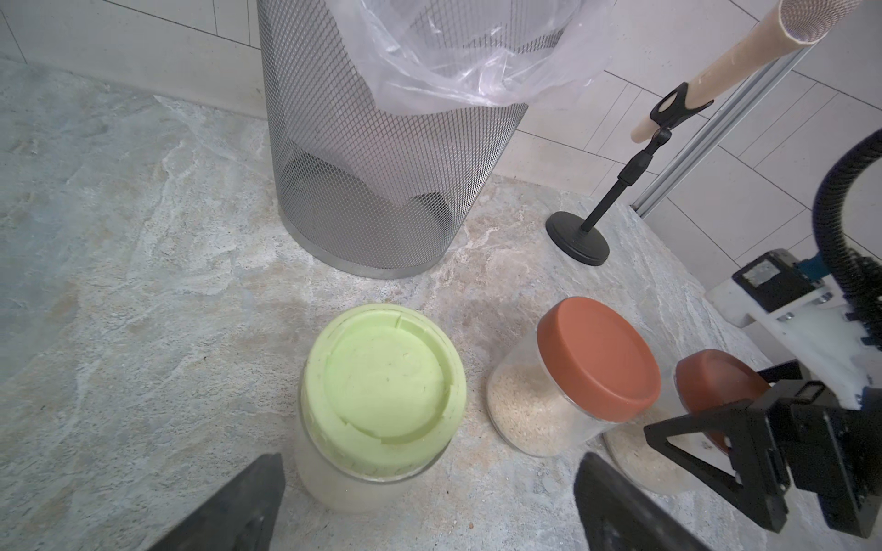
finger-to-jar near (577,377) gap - 0.14 m
